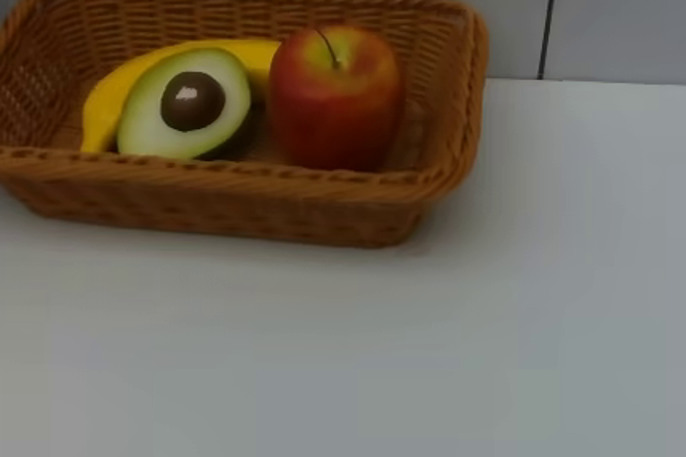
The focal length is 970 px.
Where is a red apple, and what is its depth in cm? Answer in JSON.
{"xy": [335, 95], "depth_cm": 53.4}
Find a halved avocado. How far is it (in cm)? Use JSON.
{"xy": [186, 104], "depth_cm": 56.5}
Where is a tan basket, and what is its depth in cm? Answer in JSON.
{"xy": [205, 208], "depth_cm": 54.1}
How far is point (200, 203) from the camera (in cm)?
53.5
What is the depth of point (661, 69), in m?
0.67
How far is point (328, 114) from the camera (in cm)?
53.6
